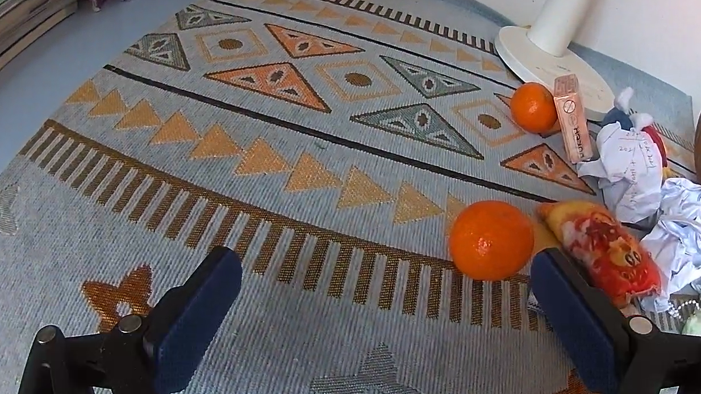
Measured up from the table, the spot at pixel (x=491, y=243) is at 0.03 meters.
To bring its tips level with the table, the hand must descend 0.02 meters.
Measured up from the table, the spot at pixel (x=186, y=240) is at 0.00 meters.
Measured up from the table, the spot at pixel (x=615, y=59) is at 0.03 meters.
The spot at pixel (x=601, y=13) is 0.08 meters above the table.
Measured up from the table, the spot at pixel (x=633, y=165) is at 0.04 meters.
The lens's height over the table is 0.13 meters.
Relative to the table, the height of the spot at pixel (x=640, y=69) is 0.04 meters.
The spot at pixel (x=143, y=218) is 0.00 meters above the table.
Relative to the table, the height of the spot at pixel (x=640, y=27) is 0.09 meters.
